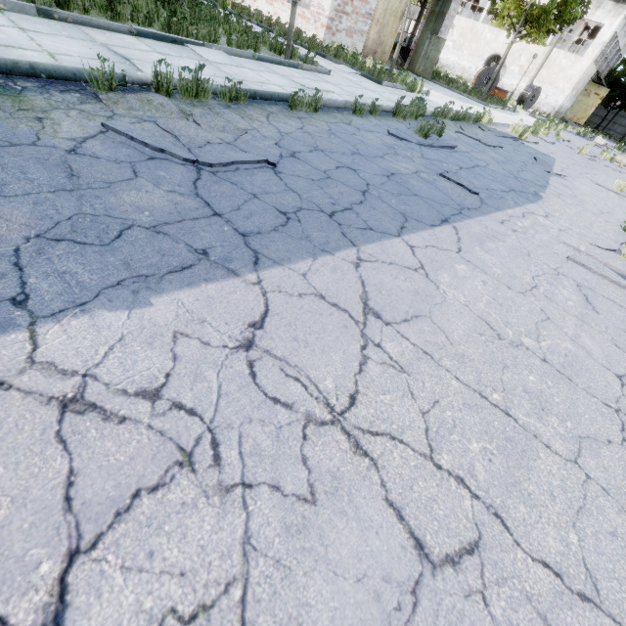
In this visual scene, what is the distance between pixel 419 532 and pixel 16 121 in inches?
163

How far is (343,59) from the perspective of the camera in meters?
13.6

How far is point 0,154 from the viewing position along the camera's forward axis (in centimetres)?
229

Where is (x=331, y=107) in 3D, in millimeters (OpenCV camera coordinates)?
(384, -4368, 6641)

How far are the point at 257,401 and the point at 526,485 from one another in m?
1.43

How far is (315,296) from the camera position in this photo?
2.16m

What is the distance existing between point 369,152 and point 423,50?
2131cm

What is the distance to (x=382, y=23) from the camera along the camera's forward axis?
58.1ft

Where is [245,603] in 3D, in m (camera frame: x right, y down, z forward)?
(-0.22, 0.93, 1.01)

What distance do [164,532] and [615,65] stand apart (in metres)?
67.4

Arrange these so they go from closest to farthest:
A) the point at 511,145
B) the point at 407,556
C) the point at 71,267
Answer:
the point at 407,556
the point at 71,267
the point at 511,145

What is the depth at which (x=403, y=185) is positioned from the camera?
4.38 meters

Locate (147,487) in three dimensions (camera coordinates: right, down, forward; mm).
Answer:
(-607, 639, 1146)

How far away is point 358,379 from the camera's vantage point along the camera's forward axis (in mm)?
1770

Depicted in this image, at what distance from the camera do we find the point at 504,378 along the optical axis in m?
2.13

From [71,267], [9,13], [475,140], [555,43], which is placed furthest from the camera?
[555,43]

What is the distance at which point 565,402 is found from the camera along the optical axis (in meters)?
2.13

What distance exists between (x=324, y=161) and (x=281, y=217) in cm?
182

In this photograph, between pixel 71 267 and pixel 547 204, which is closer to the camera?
pixel 71 267

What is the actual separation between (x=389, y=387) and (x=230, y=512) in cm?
102

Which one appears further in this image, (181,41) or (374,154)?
(181,41)

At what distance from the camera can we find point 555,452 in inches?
70.9
